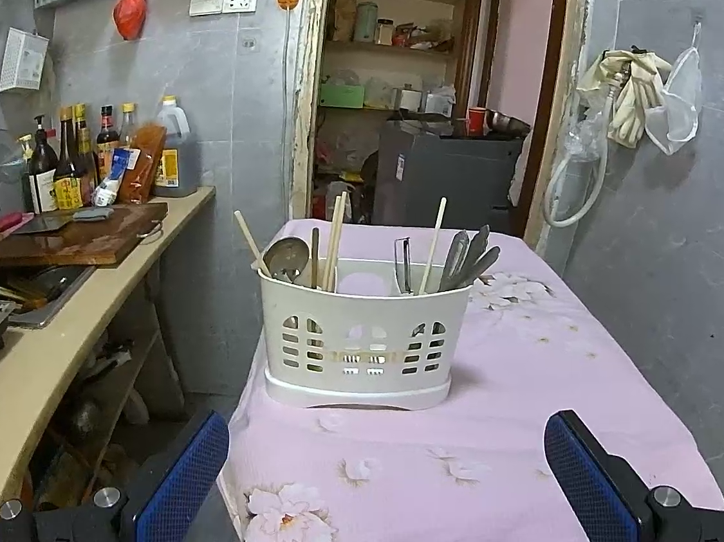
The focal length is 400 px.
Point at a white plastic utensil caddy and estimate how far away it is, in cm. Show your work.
Position in the image: (337, 348)
Opposite edges: (264, 331), (458, 336)
Apparent span = sqrt((458 - 264)**2 + (336 - 331)**2) = 194 px
Physical span ~ 17.7 cm
Depth = focal length * physical span / apparent span = 400 * 17.7 / 194 = 36.5 cm
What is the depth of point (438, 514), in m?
0.25
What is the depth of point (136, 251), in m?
0.59
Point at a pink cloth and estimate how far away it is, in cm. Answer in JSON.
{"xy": [362, 514], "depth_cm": 25.7}
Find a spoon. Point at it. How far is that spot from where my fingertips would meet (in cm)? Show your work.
Where the fingertips would meet: pixel (386, 405), depth ~ 13.1 cm
Spoon: pixel (287, 256), depth ~ 33.7 cm
Ahead = object depth - fingertip depth = 33.7 - 13.1 = 20.6 cm
Right of the fingertips ~ -8.6 cm
Down from the fingertips ~ -7.5 cm
Distance = sqrt(ahead**2 + right**2 + down**2) = sqrt(20.6**2 + (-8.6)**2 + (-7.5)**2) = 23.5 cm
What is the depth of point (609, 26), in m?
0.80
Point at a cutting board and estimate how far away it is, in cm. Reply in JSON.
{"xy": [80, 244], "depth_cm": 53.5}
